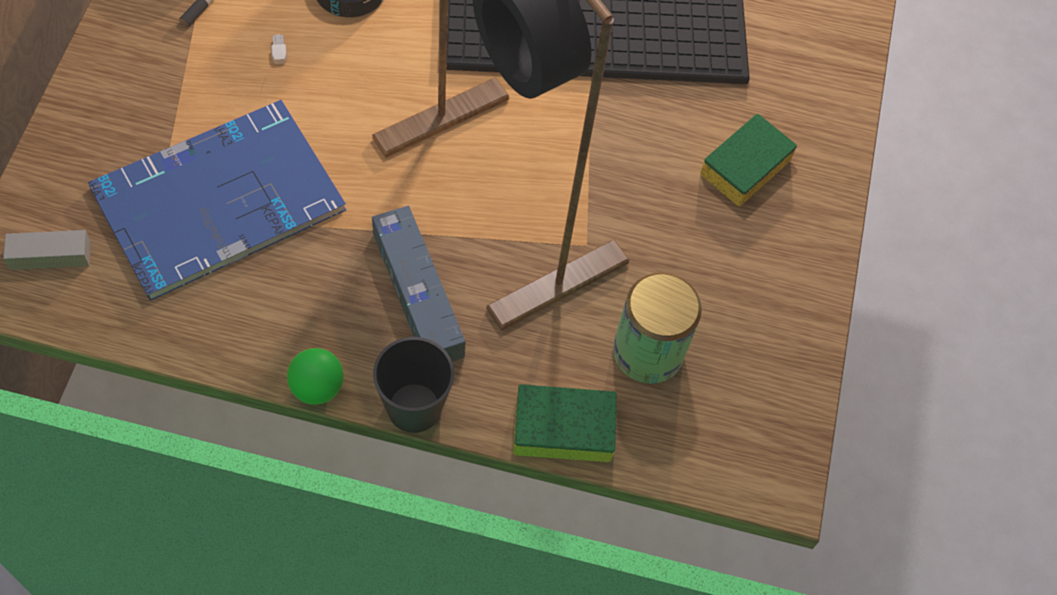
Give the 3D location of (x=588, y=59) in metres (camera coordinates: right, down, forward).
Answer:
(0.049, -0.193, 1.089)

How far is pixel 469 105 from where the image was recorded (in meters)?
1.504

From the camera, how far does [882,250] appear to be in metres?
2.246

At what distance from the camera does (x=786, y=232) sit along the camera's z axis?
1469 mm

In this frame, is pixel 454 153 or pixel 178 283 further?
pixel 454 153

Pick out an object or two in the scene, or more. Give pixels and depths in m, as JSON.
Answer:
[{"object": "cup", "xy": [414, 382], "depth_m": 1.349}, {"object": "sponge", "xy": [565, 423], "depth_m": 1.313}]

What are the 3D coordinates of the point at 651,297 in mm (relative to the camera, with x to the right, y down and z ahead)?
(119, 0, 1296)

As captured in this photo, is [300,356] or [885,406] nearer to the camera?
[300,356]

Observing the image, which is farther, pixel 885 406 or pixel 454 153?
pixel 885 406

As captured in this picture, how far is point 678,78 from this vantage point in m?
1.548

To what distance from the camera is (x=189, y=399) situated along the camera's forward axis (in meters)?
2.040

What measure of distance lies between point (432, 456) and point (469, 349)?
0.677 metres

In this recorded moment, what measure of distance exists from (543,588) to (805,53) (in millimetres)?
730

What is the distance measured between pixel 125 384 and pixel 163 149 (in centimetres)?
69.8

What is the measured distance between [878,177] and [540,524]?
0.862m

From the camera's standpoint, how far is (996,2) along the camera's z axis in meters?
2.513

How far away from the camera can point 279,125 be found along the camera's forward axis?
1472 mm

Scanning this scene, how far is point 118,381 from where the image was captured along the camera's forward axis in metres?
2.045
